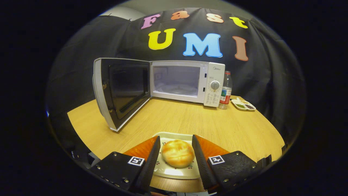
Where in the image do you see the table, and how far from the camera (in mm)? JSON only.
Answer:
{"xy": [190, 119], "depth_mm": 332}

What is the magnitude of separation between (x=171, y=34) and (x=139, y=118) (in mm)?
893

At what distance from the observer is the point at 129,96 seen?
1.012 feet

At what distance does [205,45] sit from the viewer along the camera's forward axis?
594 mm

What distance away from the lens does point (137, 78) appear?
348 millimetres

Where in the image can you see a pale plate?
(174, 171)

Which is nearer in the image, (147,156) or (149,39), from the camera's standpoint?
(147,156)

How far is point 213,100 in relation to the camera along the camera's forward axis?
41.3 cm

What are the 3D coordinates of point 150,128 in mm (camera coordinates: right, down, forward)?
(-83, 100, 270)

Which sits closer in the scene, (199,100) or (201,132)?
(201,132)

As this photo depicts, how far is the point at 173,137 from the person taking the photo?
0.739ft

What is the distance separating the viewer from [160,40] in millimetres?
689

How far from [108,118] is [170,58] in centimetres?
76.1

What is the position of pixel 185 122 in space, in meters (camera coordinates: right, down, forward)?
(0.034, 0.087, 0.316)

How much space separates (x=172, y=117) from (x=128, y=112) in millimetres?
172

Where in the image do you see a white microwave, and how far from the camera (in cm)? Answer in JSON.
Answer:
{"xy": [187, 81], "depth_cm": 44.7}

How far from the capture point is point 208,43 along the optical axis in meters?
0.577

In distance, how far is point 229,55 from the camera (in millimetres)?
567

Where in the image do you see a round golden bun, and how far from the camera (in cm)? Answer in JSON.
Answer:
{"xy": [177, 153], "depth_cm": 13.4}

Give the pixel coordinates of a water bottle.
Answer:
(226, 91)

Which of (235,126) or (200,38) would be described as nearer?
(235,126)

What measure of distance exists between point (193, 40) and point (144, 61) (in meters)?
0.576
